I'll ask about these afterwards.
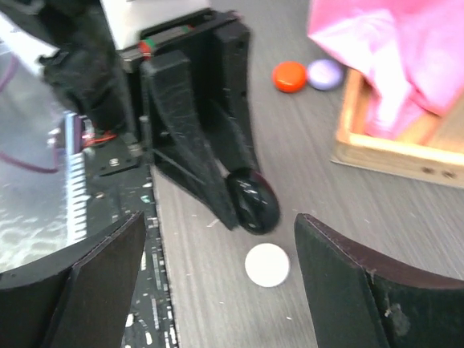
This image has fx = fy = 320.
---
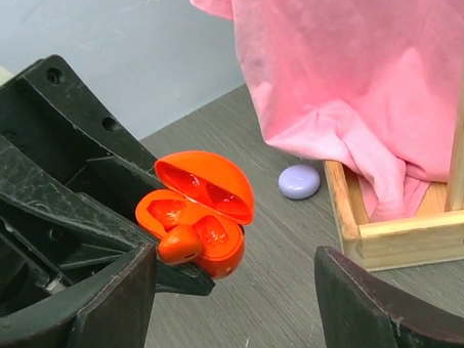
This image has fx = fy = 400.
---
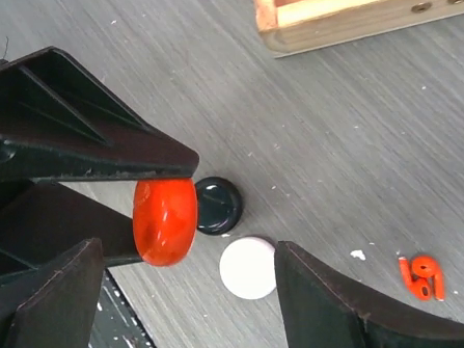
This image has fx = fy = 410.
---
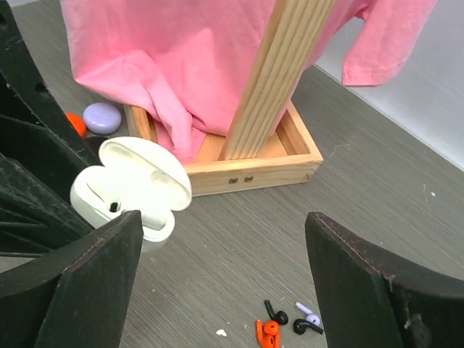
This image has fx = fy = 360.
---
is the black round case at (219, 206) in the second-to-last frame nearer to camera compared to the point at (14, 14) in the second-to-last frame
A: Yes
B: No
A
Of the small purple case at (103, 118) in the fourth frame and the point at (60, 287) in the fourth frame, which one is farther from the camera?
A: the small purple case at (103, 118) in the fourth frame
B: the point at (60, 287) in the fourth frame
A
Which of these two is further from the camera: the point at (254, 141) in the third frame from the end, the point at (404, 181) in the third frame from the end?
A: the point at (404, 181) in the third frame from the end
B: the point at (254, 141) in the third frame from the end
B
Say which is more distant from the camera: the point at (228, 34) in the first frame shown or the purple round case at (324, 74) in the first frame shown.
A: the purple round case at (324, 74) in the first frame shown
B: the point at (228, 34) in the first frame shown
A
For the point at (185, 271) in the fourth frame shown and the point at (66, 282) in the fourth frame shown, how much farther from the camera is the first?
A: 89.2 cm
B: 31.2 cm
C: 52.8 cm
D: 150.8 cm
B
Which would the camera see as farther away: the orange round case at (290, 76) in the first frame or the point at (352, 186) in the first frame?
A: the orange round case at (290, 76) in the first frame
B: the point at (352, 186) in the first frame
A
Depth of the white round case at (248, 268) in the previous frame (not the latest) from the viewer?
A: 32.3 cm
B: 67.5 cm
A
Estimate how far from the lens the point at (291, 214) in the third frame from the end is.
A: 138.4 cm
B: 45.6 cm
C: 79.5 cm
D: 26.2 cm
B
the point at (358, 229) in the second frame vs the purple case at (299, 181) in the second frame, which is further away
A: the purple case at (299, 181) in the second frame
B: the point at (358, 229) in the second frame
A
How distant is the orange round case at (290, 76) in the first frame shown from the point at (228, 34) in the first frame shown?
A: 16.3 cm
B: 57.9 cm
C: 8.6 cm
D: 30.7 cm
D
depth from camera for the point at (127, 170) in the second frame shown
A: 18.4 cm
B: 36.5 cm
A
